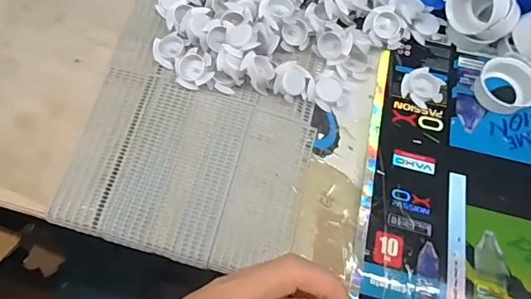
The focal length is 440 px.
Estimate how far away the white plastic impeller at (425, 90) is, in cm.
44.0
